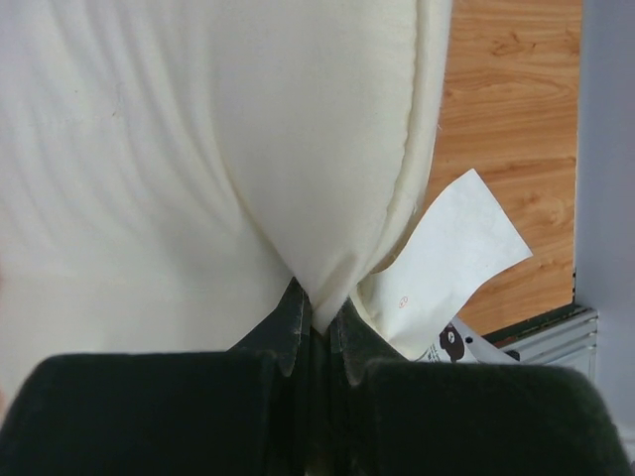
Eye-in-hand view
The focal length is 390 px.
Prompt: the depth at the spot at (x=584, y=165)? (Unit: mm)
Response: 671 millimetres

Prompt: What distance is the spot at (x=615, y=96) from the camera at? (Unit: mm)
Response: 628 millimetres

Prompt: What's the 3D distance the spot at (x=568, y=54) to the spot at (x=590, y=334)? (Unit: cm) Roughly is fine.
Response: 51 centimetres

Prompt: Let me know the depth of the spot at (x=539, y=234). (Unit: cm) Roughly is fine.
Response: 63 centimetres

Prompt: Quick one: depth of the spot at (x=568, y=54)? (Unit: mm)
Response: 590 millimetres

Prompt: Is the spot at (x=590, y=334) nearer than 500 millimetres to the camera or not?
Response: nope

